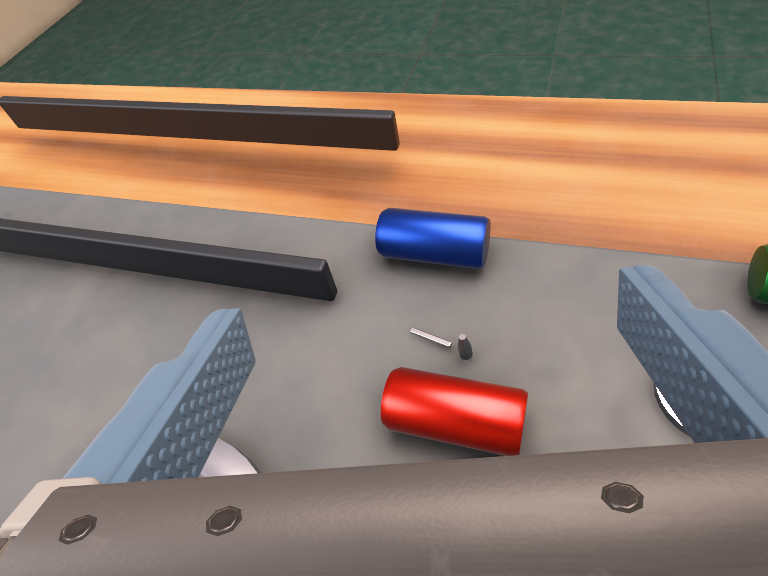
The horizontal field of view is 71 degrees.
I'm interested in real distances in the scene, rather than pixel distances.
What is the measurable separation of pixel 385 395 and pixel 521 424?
52 millimetres

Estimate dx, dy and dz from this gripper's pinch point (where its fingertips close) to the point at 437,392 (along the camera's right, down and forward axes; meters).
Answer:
(0.008, 0.031, 0.043)

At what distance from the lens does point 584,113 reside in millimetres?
361

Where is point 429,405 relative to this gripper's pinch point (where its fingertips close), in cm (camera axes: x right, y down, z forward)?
(0.5, 3.6, 4.1)

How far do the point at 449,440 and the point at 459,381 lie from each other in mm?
23

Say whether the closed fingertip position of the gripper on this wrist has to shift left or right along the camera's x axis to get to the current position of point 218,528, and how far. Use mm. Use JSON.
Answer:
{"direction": "left", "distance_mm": 34}

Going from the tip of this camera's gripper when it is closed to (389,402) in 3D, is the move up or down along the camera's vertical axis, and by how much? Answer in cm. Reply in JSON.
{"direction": "down", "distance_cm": 3.5}

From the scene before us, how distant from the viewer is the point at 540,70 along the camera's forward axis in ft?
5.555

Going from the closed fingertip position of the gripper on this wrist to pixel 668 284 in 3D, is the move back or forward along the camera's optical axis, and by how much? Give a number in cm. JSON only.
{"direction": "back", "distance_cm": 2.5}

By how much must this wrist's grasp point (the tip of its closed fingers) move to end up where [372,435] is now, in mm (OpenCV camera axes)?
(-18, 53, 64)

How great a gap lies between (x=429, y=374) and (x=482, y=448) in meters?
0.034

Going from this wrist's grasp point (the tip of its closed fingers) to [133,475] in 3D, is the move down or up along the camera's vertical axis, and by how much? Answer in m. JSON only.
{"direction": "down", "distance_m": 0.027}

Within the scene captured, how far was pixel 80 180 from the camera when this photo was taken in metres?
0.405

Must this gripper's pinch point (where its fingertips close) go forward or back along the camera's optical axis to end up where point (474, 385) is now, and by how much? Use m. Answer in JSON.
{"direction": "forward", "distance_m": 0.044}

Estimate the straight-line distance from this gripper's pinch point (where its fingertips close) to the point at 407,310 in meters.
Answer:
0.101

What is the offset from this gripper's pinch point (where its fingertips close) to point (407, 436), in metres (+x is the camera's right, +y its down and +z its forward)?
(-0.003, 0.053, 0.061)

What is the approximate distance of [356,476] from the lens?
0.075m

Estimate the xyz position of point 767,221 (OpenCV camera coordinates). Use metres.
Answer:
(0.201, -0.035, 0.283)

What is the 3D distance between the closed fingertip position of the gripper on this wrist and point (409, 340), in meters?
0.091

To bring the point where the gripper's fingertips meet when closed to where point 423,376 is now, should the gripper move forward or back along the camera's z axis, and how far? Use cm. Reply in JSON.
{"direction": "forward", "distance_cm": 5.0}
